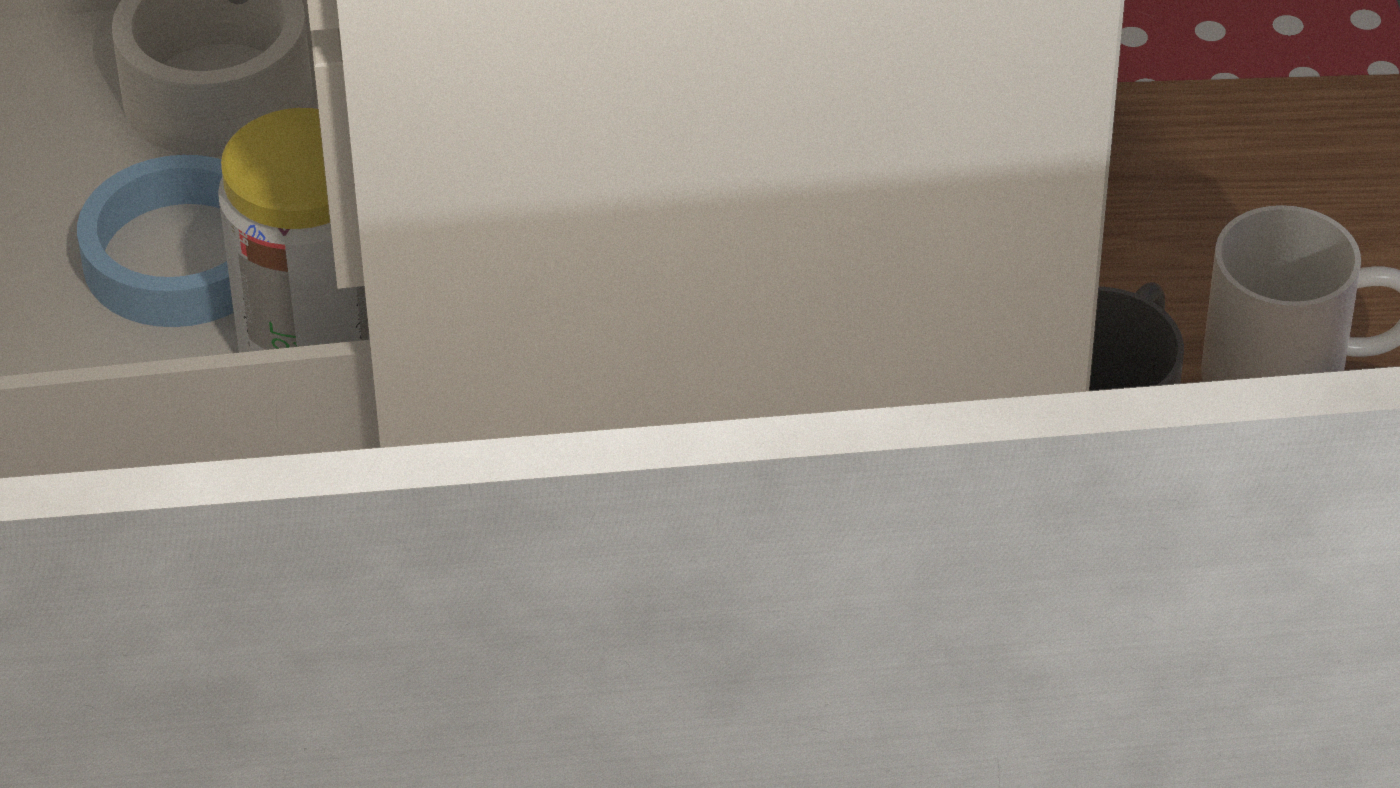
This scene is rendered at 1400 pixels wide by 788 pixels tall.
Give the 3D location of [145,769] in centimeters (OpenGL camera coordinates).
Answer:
(-20.3, -13.7, -142.7)

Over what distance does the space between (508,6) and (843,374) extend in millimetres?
265

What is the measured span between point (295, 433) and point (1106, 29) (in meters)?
0.406

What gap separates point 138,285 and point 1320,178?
0.688m

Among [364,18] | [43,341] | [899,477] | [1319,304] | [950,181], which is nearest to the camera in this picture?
[899,477]

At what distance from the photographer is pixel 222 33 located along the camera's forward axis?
198.8 cm

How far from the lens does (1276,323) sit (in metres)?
1.971

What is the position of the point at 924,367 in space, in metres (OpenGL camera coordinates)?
(0.099, 0.012, -1.714)

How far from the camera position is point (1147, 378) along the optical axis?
6.551 feet

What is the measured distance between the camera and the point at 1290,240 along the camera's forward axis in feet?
6.641

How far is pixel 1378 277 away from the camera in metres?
1.991

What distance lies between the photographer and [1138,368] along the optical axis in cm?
199.8

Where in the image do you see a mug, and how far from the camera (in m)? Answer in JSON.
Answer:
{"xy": [1287, 297], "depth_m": 2.053}

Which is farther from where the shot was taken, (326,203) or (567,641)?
(326,203)

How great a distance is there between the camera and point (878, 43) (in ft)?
5.169

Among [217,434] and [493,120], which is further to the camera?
[217,434]

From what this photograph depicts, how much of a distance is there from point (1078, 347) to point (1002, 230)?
3.33 inches

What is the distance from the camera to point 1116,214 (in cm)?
213.5
